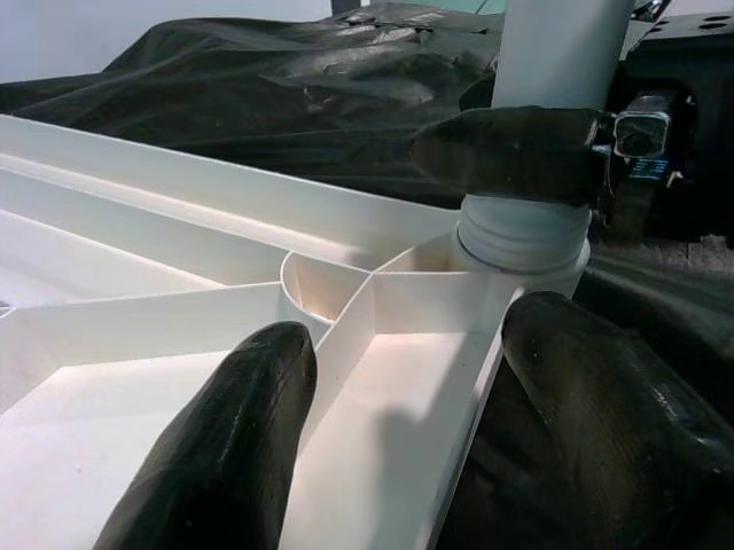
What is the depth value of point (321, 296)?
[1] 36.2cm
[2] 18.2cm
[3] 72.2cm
[2] 18.2cm
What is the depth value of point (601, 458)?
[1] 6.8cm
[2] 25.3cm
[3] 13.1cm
[1] 6.8cm
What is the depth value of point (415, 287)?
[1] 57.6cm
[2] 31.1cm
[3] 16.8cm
[3] 16.8cm
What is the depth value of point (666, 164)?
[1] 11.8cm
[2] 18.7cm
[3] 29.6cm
[1] 11.8cm
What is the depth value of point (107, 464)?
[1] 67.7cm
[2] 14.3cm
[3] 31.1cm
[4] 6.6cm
[2] 14.3cm
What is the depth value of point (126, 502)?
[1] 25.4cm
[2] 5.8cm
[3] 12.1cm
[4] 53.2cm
[2] 5.8cm
